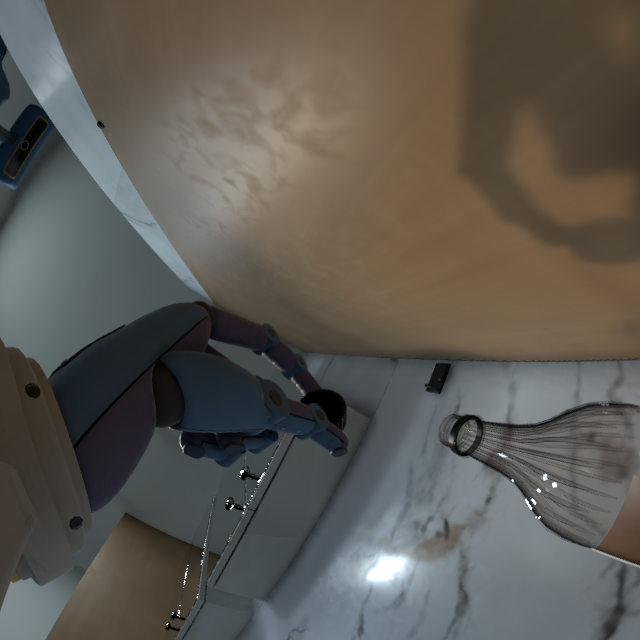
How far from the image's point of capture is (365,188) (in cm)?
16.2

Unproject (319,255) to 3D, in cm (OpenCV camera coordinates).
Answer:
(-0.1, -6.9, 29.0)

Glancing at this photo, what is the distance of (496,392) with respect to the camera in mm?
290

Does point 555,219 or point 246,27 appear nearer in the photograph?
point 246,27

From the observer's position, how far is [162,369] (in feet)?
0.251

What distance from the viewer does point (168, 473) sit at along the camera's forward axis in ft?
4.142

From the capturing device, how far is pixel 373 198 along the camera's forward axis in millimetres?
168

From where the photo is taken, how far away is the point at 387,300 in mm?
318

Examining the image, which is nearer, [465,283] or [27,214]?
[465,283]

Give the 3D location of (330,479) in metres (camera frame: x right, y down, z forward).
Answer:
(0.021, 0.326, 0.504)

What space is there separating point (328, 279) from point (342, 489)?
0.415 meters

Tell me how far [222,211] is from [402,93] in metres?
0.250

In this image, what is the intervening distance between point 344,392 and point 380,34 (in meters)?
0.749

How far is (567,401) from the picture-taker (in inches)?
7.49

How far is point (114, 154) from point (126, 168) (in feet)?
0.095

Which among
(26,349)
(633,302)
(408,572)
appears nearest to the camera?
(633,302)

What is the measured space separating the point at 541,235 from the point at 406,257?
11.3 centimetres

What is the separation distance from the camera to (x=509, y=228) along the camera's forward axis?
12.8 centimetres

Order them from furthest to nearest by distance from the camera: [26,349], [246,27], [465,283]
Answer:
[26,349], [465,283], [246,27]

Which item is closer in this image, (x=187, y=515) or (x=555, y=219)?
(x=555, y=219)

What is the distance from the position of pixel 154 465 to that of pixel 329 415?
1619 mm

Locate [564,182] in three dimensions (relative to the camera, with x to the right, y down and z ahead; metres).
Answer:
(0.111, -0.062, 0.080)

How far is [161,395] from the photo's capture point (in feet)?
0.235
